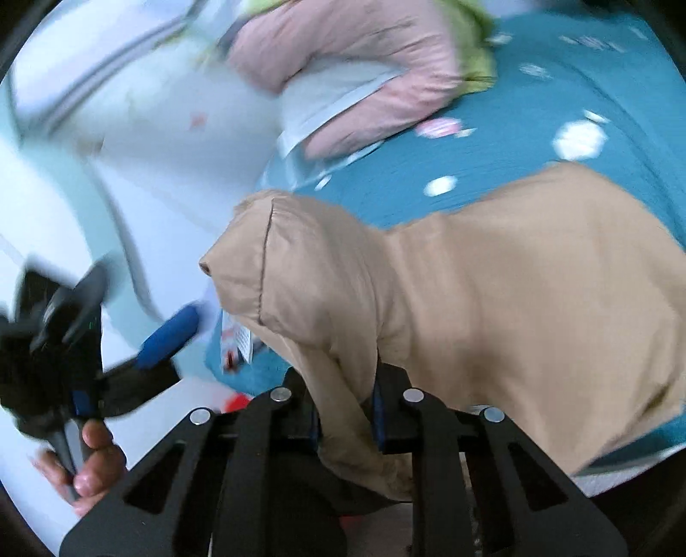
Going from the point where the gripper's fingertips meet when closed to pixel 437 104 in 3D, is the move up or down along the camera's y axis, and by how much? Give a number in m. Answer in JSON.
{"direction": "up", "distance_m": 0.364}

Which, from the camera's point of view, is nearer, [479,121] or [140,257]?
[479,121]

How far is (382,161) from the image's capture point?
1.557ft

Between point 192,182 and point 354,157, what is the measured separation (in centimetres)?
56.2

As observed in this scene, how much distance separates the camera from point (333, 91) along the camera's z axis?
1.455 ft

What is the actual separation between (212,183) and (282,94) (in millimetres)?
434

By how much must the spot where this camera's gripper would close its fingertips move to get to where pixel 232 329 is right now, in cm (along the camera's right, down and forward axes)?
(-22.7, 6.1, 37.3)

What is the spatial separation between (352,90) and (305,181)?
0.292m

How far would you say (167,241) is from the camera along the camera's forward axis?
26.17 inches

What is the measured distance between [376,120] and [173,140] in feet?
2.350

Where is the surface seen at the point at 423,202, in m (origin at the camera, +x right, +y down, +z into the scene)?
(0.117, -0.115, 0.356)

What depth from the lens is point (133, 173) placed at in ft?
1.915

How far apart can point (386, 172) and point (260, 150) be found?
71.0 cm

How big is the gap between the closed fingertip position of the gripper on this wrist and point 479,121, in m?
0.417

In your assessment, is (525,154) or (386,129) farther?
(386,129)

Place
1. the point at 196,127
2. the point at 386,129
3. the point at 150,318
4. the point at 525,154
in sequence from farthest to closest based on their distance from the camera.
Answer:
the point at 196,127 > the point at 150,318 > the point at 386,129 > the point at 525,154

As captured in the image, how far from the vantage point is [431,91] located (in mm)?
361

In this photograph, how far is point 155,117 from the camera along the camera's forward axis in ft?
2.009

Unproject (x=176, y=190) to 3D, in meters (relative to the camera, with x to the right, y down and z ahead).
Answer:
(-0.534, -0.293, 0.695)

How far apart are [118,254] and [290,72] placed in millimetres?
653

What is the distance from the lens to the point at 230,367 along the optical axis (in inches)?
18.23

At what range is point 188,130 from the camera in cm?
71.7

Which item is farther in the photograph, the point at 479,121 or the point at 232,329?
the point at 232,329

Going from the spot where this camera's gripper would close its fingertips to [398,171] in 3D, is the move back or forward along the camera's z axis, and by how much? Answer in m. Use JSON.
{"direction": "forward", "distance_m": 0.298}

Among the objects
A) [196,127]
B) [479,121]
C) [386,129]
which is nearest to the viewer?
[479,121]

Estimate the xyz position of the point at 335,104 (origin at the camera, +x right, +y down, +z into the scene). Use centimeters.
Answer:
(-1.4, -36.9, 46.0)

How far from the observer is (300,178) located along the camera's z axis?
667 mm
